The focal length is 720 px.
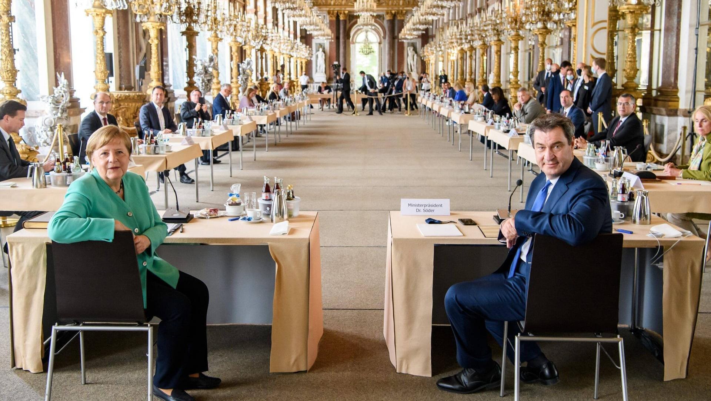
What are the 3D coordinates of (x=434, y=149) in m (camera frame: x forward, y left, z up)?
(13.38, -1.48, 0.95)

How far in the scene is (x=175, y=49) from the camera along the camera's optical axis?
19000 millimetres

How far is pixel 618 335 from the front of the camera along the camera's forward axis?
281 centimetres

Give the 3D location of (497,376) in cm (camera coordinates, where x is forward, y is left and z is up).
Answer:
(320, -63, -79)

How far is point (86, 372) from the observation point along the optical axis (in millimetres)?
3346

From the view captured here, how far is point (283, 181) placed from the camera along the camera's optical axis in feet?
31.3

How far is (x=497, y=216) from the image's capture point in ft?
12.2

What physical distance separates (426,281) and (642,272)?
4.07 feet

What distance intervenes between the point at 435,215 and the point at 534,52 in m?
16.0

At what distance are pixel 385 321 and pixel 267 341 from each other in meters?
0.63

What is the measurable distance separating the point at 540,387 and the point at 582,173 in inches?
39.3

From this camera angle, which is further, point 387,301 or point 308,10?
point 308,10

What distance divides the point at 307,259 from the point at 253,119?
30.5 feet

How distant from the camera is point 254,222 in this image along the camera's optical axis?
3.63m

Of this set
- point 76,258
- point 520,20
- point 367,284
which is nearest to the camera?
point 76,258

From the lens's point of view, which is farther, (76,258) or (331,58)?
(331,58)

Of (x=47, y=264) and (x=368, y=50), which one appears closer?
(x=47, y=264)

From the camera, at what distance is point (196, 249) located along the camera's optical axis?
12.9 ft

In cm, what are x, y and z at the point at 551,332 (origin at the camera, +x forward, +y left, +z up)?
(281, -77, -52)

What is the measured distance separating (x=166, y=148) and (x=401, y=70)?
34155mm

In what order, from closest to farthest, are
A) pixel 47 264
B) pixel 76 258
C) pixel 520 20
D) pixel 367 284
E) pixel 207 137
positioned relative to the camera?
1. pixel 76 258
2. pixel 47 264
3. pixel 367 284
4. pixel 207 137
5. pixel 520 20

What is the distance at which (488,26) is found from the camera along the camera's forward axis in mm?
16922

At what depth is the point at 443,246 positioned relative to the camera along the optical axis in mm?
3980
